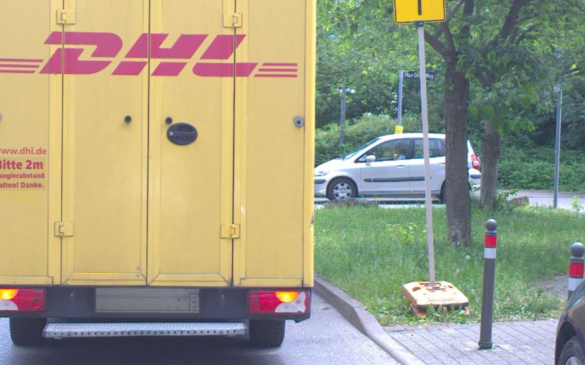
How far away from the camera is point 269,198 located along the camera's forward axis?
1016 cm

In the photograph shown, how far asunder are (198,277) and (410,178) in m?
25.7

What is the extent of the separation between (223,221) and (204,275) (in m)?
0.35

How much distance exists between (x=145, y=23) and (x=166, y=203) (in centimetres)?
110

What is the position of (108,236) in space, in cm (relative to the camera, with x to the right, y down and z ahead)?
(-112, 33, 1011)

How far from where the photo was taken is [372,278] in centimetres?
1514

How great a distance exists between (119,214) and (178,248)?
1.37 feet

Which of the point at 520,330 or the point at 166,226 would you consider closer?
the point at 166,226

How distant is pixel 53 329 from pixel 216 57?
8.56 feet

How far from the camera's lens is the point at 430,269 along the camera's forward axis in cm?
1660

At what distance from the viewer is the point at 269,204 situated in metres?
10.2

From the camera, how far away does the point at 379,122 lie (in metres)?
43.8

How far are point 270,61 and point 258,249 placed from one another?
114 cm

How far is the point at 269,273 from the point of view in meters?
10.2

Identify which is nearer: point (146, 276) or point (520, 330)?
point (146, 276)

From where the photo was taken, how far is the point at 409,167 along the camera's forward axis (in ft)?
117

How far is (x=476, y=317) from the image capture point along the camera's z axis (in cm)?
1306

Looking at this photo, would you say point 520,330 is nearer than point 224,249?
No

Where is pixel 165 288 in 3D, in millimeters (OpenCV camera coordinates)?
(-773, 646, 10144)

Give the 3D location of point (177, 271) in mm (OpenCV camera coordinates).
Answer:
(-700, 543, 10145)

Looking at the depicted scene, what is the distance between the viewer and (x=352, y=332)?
1312cm
